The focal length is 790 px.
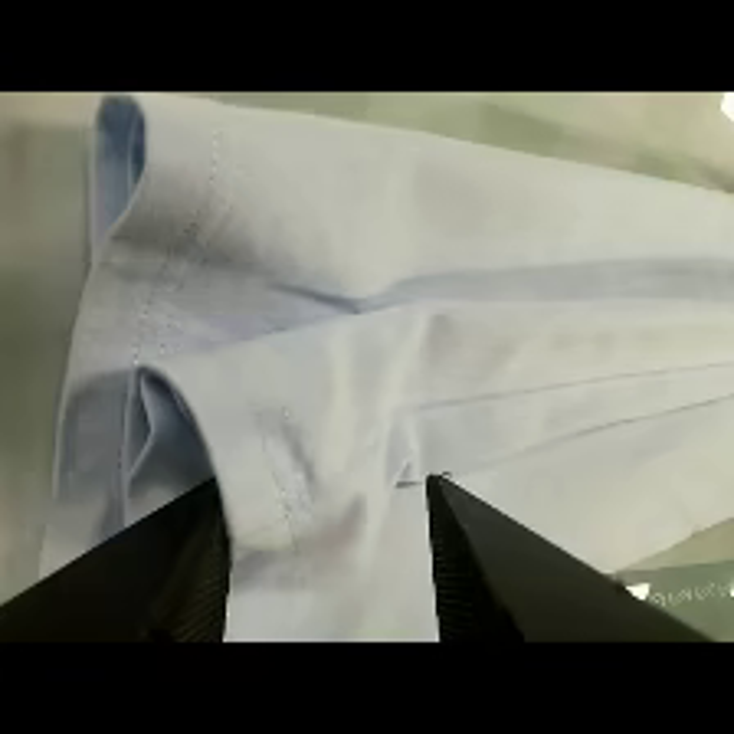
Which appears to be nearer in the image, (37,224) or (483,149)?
(37,224)

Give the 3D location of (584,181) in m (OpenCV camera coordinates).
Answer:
(0.076, -0.062, 0.246)

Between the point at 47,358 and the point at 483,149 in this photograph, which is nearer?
the point at 47,358

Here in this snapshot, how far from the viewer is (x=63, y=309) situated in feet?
0.52

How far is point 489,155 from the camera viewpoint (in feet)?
0.72

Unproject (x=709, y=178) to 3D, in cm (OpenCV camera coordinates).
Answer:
(14.6, -8.0, 31.3)

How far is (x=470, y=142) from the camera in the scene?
0.22 meters

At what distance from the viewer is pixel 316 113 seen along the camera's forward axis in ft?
0.60

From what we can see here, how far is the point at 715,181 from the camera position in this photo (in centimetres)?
31.7

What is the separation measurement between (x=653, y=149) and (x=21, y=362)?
22.9cm

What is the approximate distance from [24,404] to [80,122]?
5.6 centimetres

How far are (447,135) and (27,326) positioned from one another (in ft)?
0.40

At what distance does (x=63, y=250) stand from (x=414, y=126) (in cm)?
9.8

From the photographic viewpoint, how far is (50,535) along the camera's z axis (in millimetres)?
167

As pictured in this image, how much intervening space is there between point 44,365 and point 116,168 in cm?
4.2

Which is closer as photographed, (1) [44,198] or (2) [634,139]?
(1) [44,198]

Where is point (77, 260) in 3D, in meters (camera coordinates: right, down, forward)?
(-0.053, -0.024, 0.157)

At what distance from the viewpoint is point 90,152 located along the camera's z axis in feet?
0.49

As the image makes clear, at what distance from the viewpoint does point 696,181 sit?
30.8 cm

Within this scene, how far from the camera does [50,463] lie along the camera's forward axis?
165 millimetres
